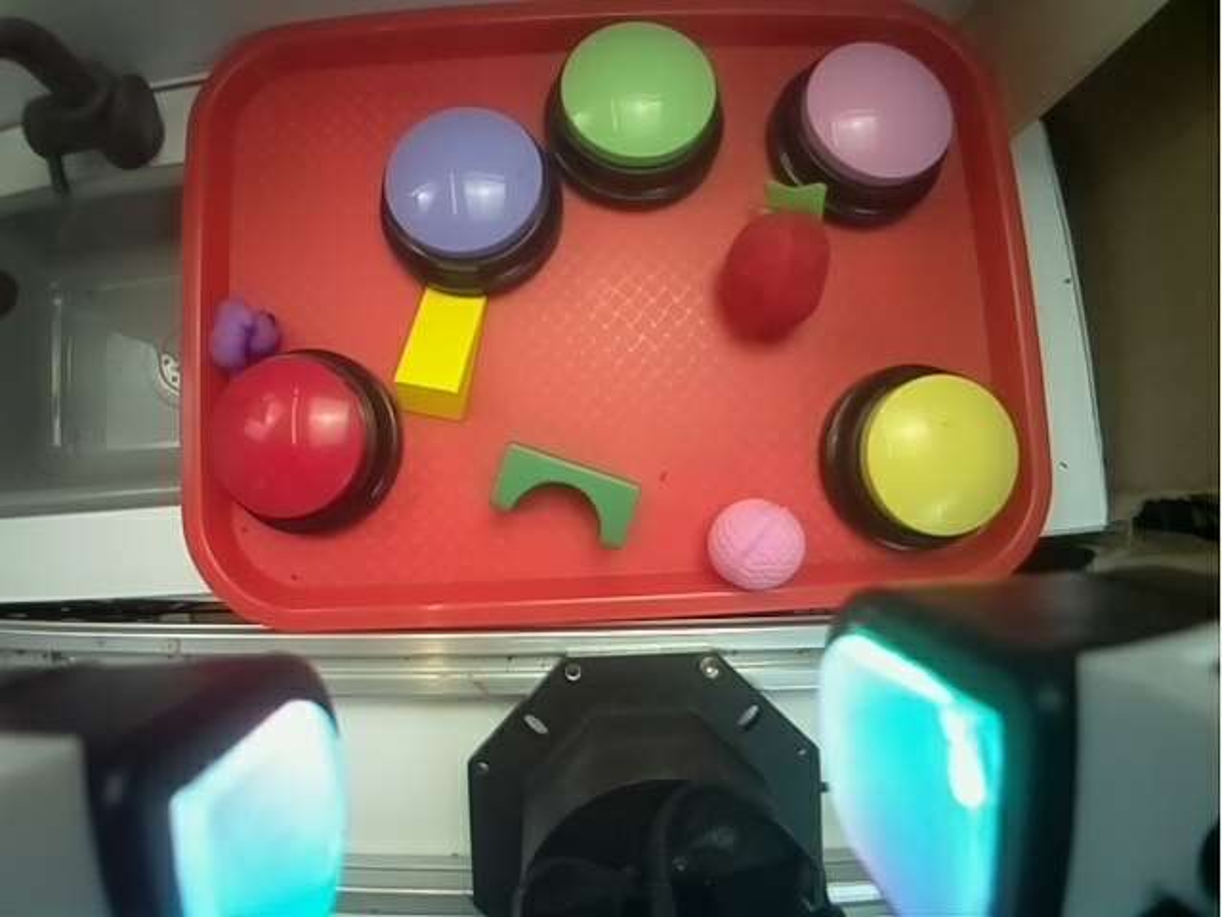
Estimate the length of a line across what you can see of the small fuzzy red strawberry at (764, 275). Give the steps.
True span ≈ 4.5 cm
Edges: (722, 268), (823, 285)
Apparent span = √((823 − 722)² + (285 − 268)²) = 102 px
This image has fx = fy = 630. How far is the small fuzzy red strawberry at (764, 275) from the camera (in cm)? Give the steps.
Distance from the camera = focal length × true span / apparent span = 630 × 4.5 / 102 = 27.8 cm
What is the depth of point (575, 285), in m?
0.308
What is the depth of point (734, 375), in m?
0.305
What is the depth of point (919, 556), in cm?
29.7
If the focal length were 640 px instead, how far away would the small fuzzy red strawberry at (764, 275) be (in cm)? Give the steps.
Distance from the camera = focal length × true span / apparent span = 640 × 4.5 / 102 = 28.2 cm
